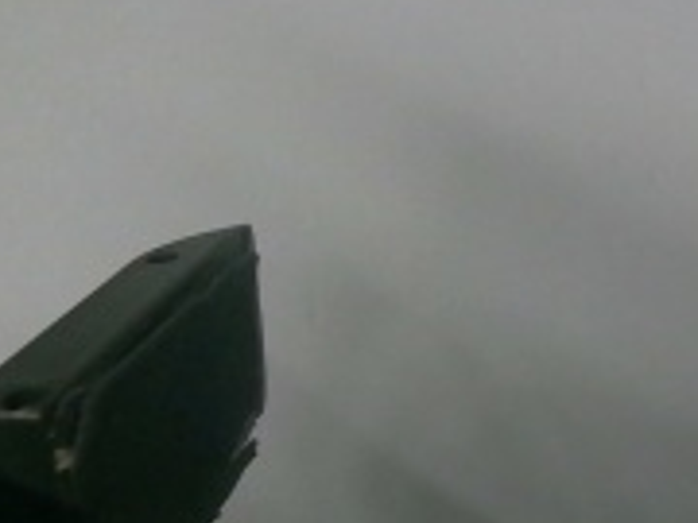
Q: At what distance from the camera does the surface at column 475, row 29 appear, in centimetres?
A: 15.4
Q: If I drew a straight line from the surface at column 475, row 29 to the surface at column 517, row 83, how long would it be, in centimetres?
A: 1.5
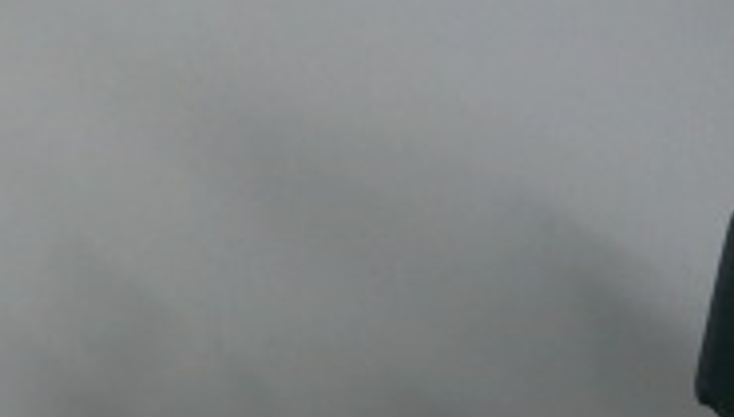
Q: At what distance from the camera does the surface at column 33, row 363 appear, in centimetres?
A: 13.3
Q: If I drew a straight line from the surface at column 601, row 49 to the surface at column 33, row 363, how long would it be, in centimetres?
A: 11.7
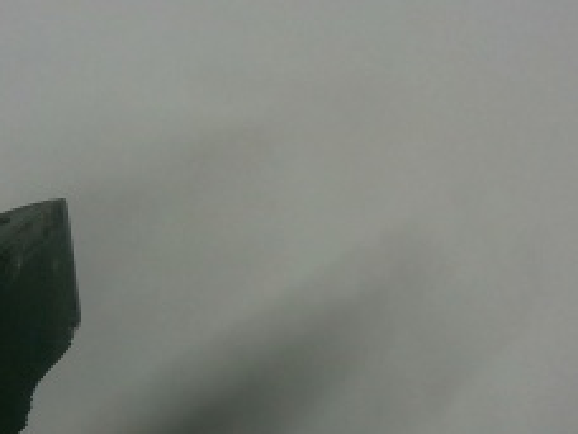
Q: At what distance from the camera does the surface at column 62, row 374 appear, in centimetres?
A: 13.5
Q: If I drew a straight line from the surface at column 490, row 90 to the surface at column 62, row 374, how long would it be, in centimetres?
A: 18.9
